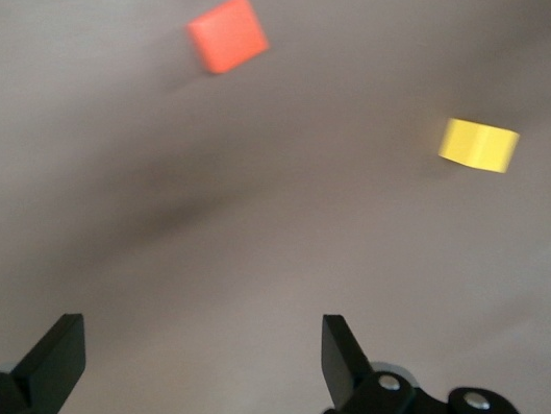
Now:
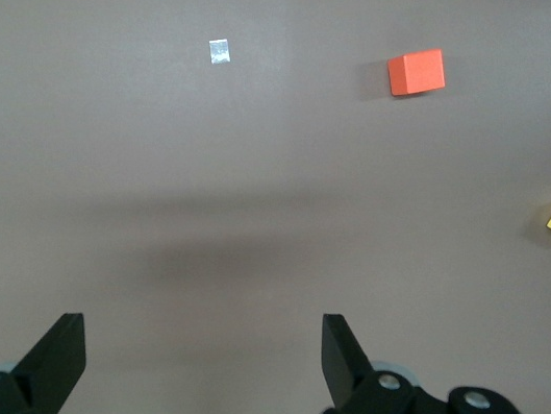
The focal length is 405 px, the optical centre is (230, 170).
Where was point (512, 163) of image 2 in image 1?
[385, 99]
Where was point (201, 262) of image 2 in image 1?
hidden
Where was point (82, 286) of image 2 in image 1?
out of view
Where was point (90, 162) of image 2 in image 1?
out of view
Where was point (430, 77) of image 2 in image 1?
[242, 42]
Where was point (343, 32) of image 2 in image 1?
[108, 9]
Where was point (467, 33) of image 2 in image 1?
out of view
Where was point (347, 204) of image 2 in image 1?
[205, 222]
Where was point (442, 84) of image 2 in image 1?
[261, 46]
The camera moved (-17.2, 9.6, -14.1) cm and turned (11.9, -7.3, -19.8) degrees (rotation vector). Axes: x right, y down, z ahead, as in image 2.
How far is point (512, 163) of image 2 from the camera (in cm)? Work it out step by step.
In image 1: (385, 99)
Lens distortion: small
Without the rotation = (385, 99) rotated by (-11.9, 7.3, 19.8) degrees = (448, 250)
Disparity in y = 250 - 163 = 87 px
Pixels from centre = 250 - 170 = 80 px
Depth = (focal length × move down - pixels from centre × move ahead) / disparity = (405 × 9.6 - 80 × (-14.1)) / 87 = (3888 - (-1128)) / 87 = 5016 / 87 = 57.7 cm
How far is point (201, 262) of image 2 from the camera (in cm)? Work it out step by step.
In image 1: hidden, so can't triangulate
Depth ≈ 57.4 cm
